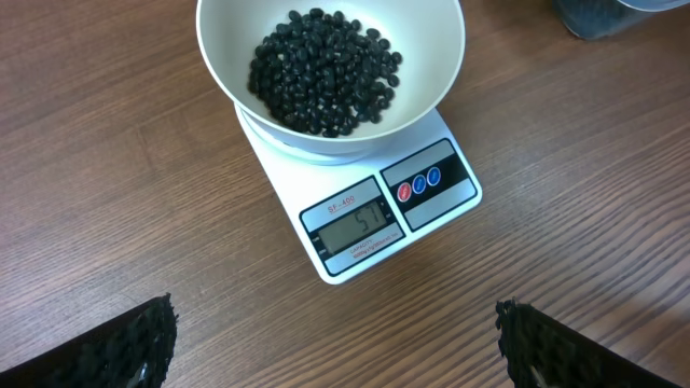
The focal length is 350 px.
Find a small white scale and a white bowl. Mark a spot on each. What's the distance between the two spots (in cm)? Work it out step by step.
Small white scale: pixel (370, 199), depth: about 27.6 cm
White bowl: pixel (421, 25), depth: about 26.3 cm
Gap in the image plane: about 13.7 cm
Depth gap = 27.6 - 26.3 = 1.3 cm
Total distance = sqrt(gap in the image plane^2 + depth gap^2) = sqrt(13.7^2 + 1.3^2) = 13.8 cm
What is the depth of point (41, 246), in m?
0.263
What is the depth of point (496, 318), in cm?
28.4
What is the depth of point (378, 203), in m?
0.277
